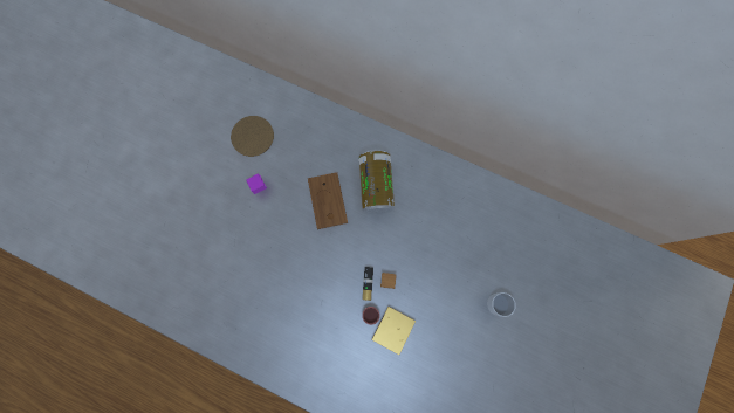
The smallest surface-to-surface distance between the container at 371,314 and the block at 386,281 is 4.1 cm.
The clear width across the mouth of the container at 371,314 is 2.9 cm.
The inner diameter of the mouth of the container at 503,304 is 4.1 cm.
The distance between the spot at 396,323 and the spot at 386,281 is 8.3 cm.
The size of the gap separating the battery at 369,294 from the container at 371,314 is 1.1 cm.
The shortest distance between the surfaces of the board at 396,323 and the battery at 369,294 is 3.5 cm.
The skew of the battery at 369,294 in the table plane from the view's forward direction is 3°.
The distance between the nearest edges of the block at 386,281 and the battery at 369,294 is 1.7 cm.
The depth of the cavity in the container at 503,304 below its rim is 3.7 cm.
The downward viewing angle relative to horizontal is 79°.
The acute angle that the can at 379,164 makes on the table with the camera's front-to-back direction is 6°.
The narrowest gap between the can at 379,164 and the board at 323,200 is 3.8 cm.
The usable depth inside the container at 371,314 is 2.8 cm.
